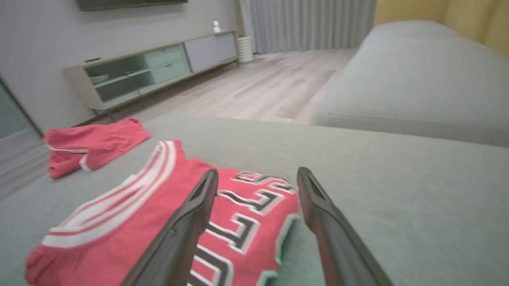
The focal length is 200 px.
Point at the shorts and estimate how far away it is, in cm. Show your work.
Position in the image: (87, 145)
Edges: (50, 154), (147, 138)
Span in pixels = √((147 − 50)² + (154 − 138)²) = 98 px
Physical span ≈ 18.0 cm
Distance from the camera = focal length × physical span ÷ span in pixels = 200 × 18.0 ÷ 98 = 36.7 cm
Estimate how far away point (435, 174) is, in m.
0.20
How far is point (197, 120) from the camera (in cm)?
46.3
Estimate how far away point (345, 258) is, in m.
0.06
